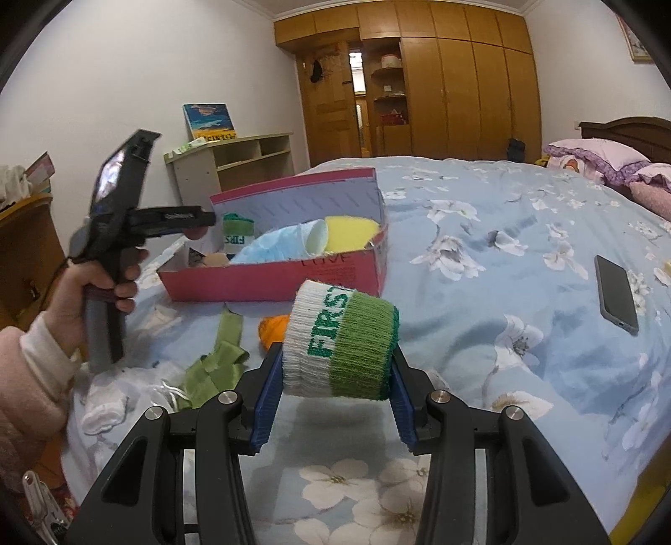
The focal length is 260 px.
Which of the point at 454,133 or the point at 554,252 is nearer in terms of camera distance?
the point at 554,252

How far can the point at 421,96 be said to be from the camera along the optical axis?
2.189 m

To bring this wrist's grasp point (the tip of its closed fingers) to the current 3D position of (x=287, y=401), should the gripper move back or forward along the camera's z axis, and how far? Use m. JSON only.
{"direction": "forward", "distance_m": 0.024}

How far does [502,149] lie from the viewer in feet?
7.238

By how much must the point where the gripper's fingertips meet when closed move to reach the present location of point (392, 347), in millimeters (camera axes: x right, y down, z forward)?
(22, -9, -27)

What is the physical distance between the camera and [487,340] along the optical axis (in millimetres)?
159

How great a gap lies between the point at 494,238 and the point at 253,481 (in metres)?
0.367

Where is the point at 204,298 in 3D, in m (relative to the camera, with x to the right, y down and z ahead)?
(-0.156, 0.020, 0.276)

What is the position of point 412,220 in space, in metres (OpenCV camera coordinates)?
(0.113, -0.090, 0.363)

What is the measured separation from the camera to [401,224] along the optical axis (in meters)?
0.360

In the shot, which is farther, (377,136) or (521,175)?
(377,136)

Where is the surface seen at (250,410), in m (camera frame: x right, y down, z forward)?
(-0.026, 0.040, 0.069)

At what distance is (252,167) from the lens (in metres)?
2.095

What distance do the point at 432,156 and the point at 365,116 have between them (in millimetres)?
1125

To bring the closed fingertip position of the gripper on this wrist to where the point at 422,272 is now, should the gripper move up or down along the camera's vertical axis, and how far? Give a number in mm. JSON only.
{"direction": "up", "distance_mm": 46}

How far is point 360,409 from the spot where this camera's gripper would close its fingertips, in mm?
45

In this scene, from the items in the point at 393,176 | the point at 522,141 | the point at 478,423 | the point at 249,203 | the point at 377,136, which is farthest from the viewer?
the point at 377,136

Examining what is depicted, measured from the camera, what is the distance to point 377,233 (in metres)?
0.228

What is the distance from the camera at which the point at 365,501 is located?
0.289 feet

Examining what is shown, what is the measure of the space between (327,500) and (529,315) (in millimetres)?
225

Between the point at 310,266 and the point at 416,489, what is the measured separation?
18.6cm

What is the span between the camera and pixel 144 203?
1168 mm

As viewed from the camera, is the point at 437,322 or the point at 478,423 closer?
the point at 478,423

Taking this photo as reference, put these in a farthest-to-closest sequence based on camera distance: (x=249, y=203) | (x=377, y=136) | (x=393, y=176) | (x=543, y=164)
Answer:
(x=377, y=136), (x=543, y=164), (x=393, y=176), (x=249, y=203)

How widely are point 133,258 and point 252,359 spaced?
0.155 m

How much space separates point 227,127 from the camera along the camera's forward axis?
1.701 metres

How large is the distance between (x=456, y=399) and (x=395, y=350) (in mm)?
38
